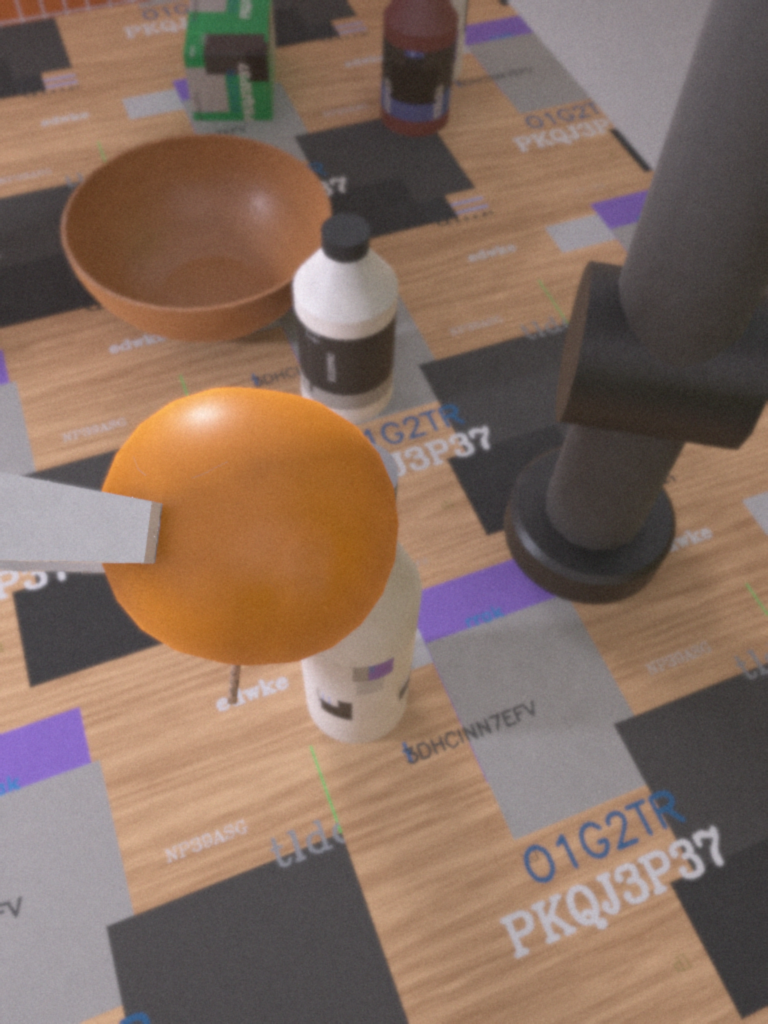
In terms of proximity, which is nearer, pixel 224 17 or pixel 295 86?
pixel 224 17

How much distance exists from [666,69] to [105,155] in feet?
5.83

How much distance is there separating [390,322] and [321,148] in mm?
320

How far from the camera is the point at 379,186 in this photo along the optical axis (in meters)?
0.77

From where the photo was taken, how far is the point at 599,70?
2.09 metres

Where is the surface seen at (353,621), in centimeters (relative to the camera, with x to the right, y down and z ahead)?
(-0.7, 2.6, 20.6)

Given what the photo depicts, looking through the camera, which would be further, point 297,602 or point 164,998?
point 164,998

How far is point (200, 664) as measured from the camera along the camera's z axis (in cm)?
52.7

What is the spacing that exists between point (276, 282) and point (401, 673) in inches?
14.92

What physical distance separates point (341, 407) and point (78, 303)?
0.789 feet

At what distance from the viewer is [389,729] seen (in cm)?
50.5

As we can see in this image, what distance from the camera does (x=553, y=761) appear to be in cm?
50.2

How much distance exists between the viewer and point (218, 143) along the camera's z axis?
68.6 cm

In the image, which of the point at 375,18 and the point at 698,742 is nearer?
the point at 698,742

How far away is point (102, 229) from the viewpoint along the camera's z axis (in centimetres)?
67.0

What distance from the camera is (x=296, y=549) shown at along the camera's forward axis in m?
0.19

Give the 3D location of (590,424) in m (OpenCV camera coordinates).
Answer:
(0.103, -0.043, 0.431)
